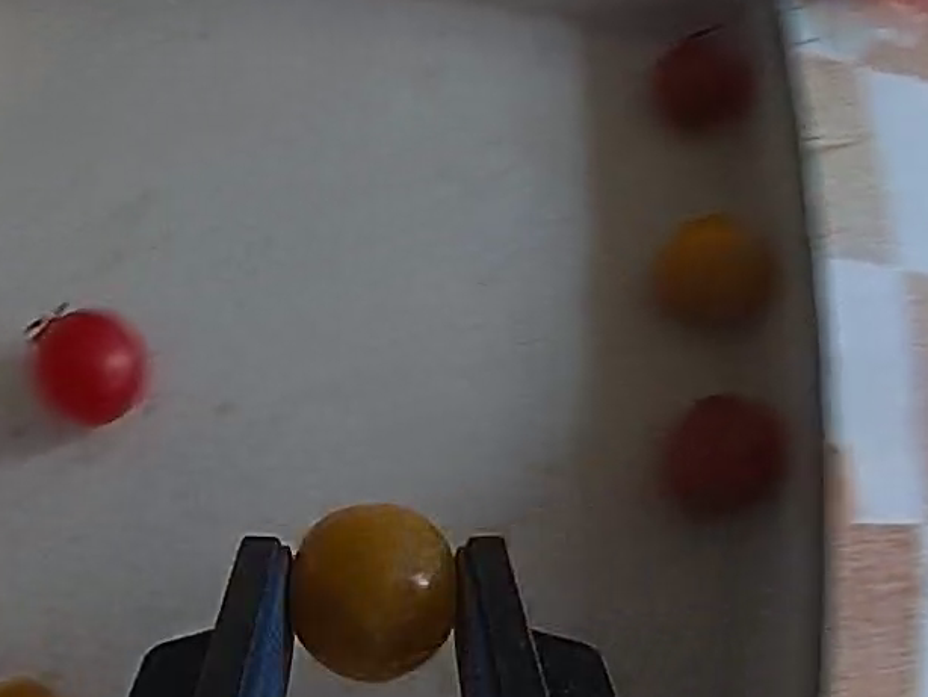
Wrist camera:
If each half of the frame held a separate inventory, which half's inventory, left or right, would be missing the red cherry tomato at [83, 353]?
right
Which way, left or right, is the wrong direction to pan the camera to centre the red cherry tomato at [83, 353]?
right
